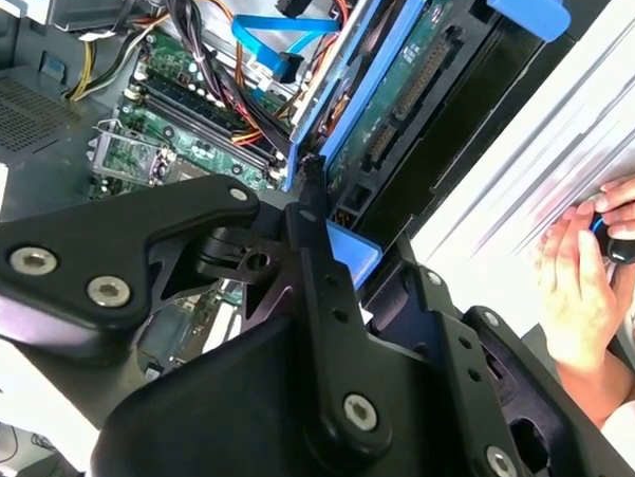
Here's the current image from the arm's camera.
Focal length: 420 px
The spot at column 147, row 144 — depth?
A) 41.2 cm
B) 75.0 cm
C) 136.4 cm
A
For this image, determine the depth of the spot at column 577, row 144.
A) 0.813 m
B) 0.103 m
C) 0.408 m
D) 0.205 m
C
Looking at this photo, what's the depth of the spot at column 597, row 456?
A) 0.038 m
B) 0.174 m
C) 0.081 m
C
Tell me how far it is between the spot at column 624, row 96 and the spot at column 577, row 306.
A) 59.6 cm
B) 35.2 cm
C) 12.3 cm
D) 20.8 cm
D
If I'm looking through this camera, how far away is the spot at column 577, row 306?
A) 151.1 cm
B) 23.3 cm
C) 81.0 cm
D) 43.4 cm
D
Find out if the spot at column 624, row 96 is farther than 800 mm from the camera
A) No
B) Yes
A
